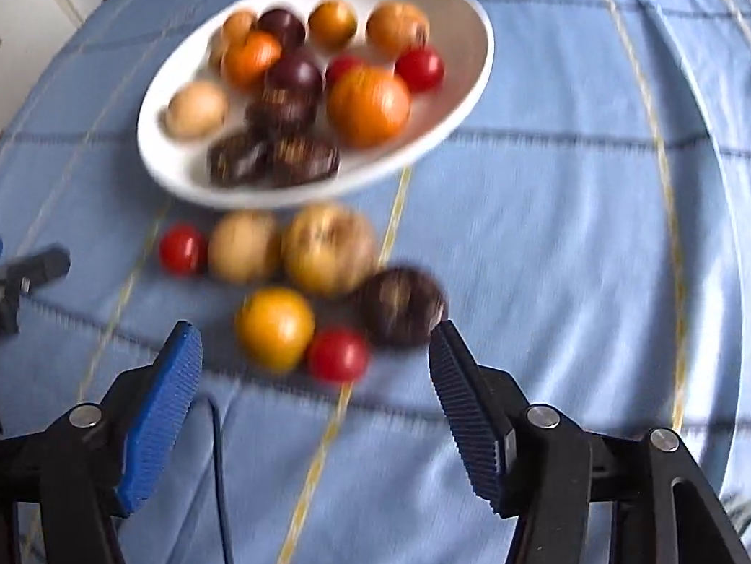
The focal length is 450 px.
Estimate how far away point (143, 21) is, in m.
0.52
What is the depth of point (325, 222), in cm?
20.5
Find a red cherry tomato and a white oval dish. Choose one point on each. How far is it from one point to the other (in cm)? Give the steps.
Red cherry tomato: pixel (336, 357), depth ~ 18.2 cm
White oval dish: pixel (460, 28), depth ~ 27.6 cm
Offset across the image ~ 20.9 cm
Depth offset = 27.6 - 18.2 = 9.4 cm
Straight-line distance = sqrt(offset across the image**2 + depth offset**2) = sqrt(20.9**2 + 9.4**2) = 22.9 cm
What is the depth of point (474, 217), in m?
0.22
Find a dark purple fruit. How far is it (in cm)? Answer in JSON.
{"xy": [284, 24], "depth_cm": 32.0}
